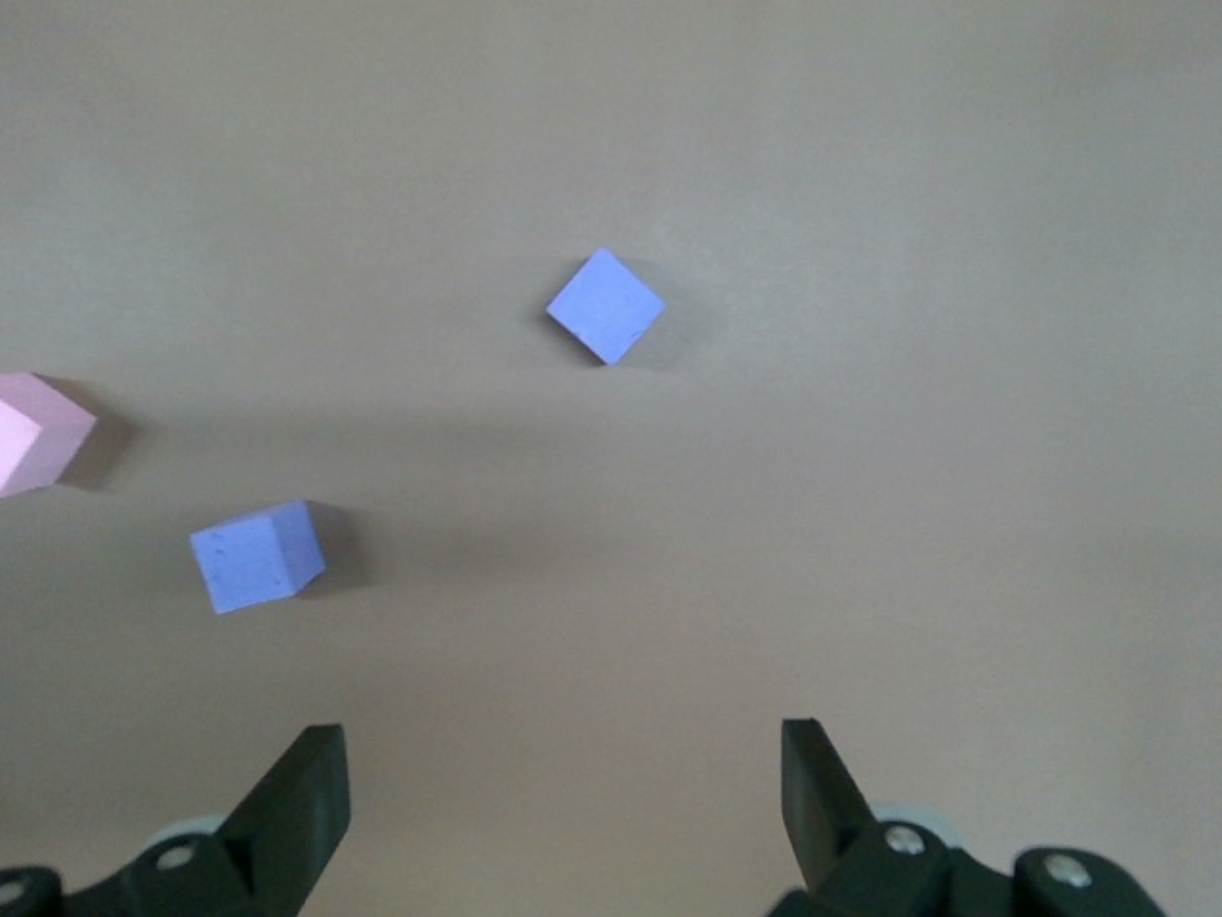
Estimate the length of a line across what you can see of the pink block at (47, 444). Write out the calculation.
Actual size: about 7.7 cm
Endpoints: (47, 384), (47, 486)
Apparent size = 486 - 384 = 102 px
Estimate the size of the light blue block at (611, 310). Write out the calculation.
Actual size: about 6.1 cm
Endpoints: (572, 277), (639, 335)
Apparent size = sqrt((639 - 572)^2 + (335 - 277)^2) = 89 px
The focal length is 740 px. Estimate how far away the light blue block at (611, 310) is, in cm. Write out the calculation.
Distance from the camera = focal length * actual size / apparent size = 740 * 6.1 / 89 = 50.7 cm
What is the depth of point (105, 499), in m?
0.575
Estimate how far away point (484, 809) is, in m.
0.626
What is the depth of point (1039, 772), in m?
0.639
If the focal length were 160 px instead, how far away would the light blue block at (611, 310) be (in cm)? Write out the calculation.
Distance from the camera = focal length * actual size / apparent size = 160 * 6.1 / 89 = 11.0 cm
